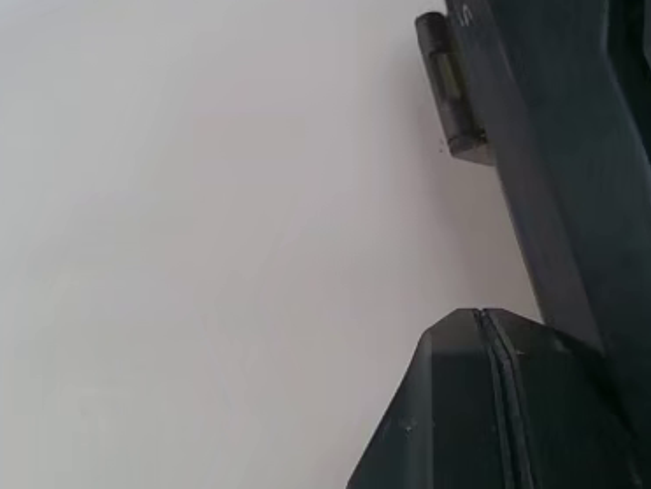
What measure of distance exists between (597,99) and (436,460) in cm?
4.9

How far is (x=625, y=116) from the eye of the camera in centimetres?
8.0

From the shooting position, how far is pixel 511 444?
63 mm

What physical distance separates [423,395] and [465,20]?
5.9cm

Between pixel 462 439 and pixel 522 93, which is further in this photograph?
pixel 522 93

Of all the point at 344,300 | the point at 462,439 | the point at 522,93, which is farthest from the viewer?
the point at 344,300

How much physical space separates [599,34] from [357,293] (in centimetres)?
5.4

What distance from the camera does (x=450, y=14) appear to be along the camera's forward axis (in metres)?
0.106

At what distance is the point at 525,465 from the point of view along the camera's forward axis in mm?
61

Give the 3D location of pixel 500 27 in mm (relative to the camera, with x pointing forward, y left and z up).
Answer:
(95, -24, 30)

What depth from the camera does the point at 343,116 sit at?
0.126m

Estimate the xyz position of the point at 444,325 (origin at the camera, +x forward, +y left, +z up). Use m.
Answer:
(0.087, -0.015, -0.010)

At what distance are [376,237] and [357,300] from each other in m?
0.011

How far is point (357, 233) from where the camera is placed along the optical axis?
0.389 feet

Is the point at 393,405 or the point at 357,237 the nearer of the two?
the point at 393,405

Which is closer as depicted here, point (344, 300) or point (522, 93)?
point (522, 93)

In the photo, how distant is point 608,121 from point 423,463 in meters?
0.047

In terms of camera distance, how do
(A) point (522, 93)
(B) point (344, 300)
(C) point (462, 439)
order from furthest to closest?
1. (B) point (344, 300)
2. (A) point (522, 93)
3. (C) point (462, 439)

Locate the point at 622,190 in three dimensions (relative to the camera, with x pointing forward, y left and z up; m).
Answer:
(0.078, -0.035, 0.006)

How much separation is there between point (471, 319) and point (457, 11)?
0.048m

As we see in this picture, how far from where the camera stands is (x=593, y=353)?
3.05 inches

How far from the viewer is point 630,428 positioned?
7.1 cm

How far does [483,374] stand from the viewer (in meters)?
0.074
